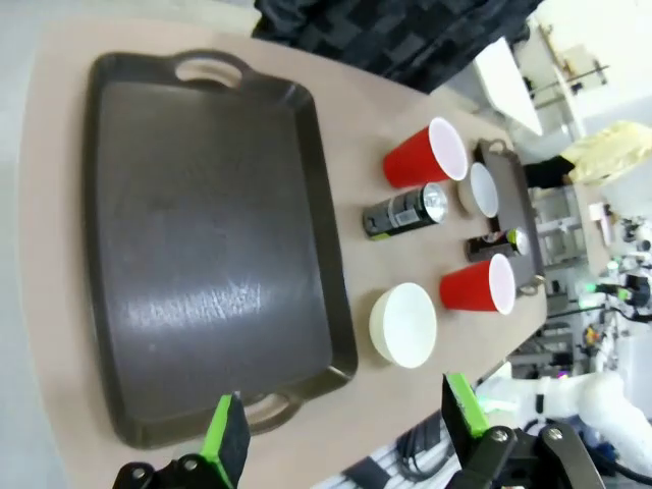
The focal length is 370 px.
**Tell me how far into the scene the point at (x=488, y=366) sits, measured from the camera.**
27.2 inches

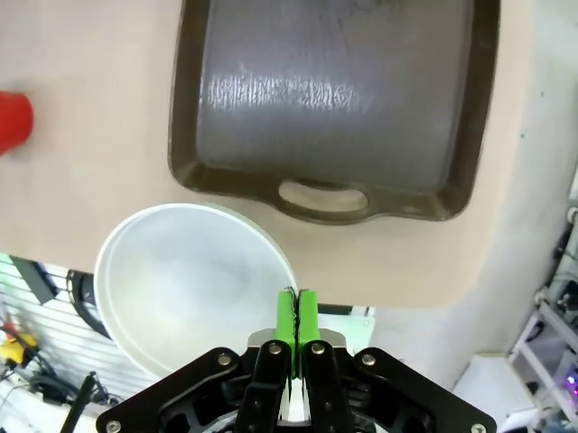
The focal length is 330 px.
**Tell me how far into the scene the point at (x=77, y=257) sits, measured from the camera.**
13.5 inches

